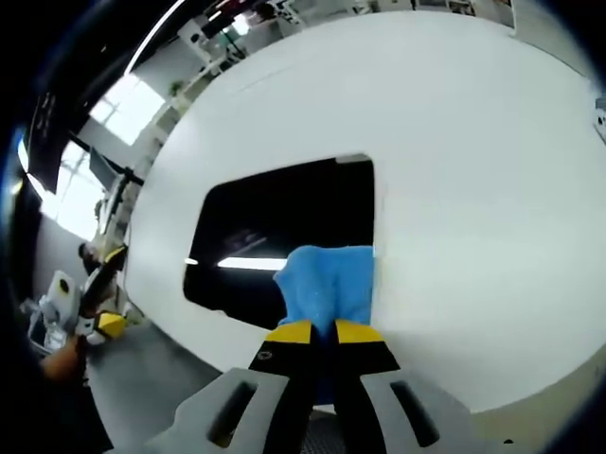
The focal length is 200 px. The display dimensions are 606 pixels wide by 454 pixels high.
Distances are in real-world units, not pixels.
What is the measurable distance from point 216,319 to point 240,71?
2.894 ft

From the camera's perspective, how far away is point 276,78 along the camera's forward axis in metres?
0.35

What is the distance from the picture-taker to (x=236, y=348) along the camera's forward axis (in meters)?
0.16

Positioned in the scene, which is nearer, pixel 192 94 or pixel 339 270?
pixel 339 270

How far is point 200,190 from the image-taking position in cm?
28.4

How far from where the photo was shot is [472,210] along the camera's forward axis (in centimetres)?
11.6

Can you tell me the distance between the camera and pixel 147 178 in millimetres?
588

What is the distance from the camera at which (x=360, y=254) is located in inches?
4.74

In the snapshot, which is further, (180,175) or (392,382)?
(180,175)

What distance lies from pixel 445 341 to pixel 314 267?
10.4 cm

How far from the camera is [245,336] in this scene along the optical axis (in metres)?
0.16

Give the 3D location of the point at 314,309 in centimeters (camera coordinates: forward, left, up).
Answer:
(10.6, -0.1, -4.4)

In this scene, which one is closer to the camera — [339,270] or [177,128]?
[339,270]

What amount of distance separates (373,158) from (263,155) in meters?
0.14

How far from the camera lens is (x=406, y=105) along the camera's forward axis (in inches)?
6.90

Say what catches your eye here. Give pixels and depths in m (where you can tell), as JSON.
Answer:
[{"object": "mirror", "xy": [275, 227]}, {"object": "cloth", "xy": [327, 284], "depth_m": 0.114}]

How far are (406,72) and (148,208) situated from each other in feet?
2.19

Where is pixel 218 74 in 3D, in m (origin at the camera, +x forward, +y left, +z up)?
(2.776, 1.941, 3.200)
